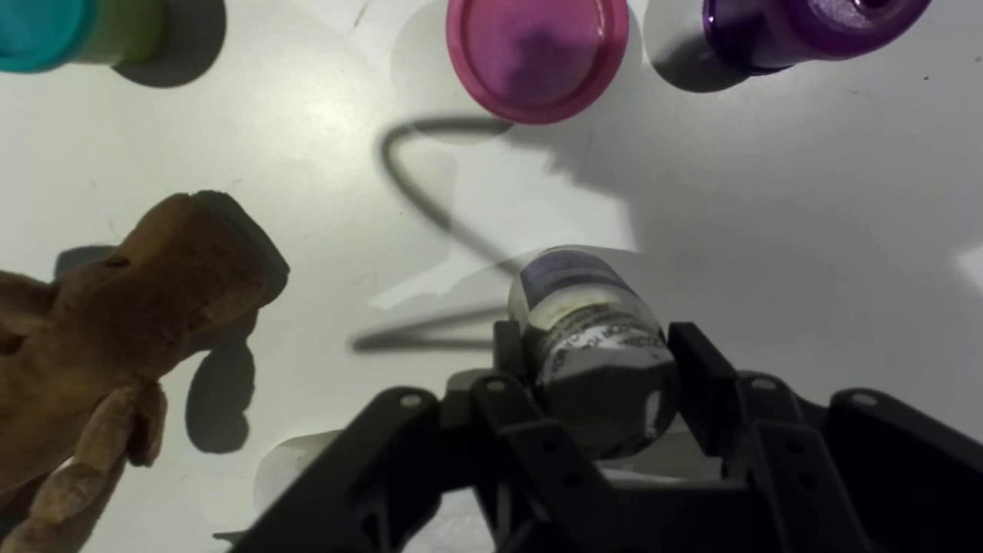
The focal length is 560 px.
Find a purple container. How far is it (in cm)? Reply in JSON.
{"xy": [766, 33], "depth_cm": 17.0}
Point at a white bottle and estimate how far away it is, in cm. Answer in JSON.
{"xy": [602, 362], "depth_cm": 14.9}
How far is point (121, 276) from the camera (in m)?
0.185
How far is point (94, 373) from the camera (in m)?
0.181
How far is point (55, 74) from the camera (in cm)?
21.1
